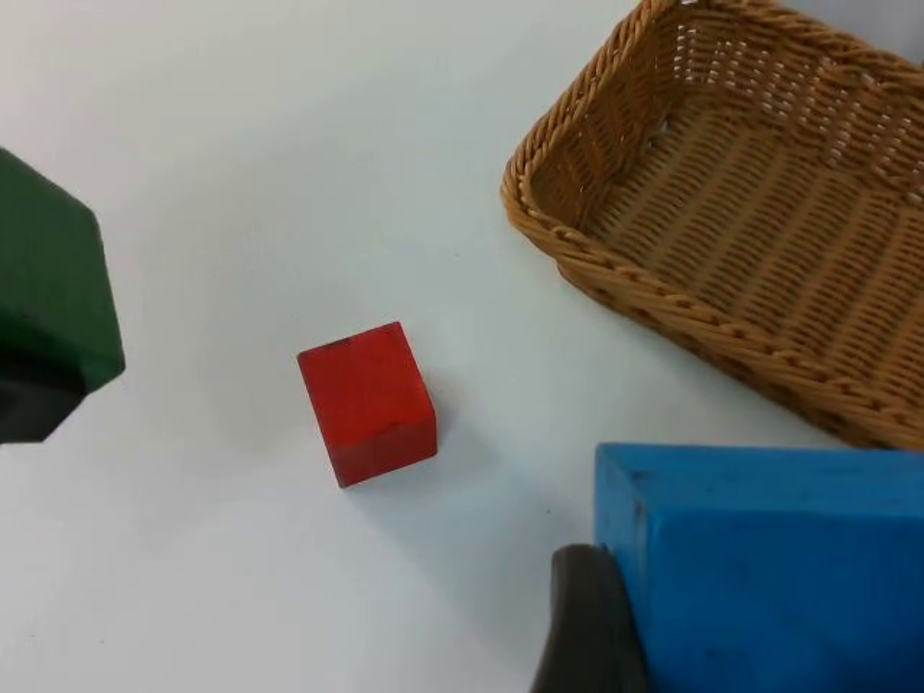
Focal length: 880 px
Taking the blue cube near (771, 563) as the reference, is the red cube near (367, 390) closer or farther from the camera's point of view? Farther.
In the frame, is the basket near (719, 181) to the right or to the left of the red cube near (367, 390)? Right.
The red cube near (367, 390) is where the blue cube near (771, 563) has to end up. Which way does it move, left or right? Left.
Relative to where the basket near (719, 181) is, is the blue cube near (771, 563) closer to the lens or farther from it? Closer.
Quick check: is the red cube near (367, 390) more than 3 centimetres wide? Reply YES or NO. YES.
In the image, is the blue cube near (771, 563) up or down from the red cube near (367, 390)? Down.
